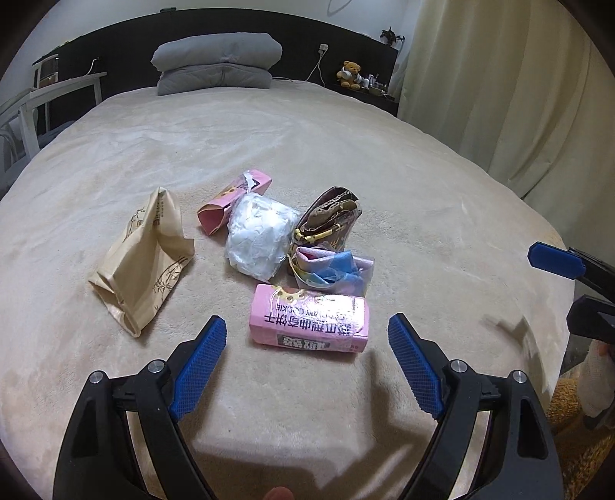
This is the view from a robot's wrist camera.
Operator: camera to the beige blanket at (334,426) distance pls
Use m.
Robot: 0.102 m
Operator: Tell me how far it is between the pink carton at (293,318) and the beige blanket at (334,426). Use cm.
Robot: 6.4 cm
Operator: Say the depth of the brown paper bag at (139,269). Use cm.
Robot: 10.8 cm
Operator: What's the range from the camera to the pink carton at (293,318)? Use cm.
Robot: 12.0 cm
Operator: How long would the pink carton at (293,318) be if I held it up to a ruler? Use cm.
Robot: 6.3 cm
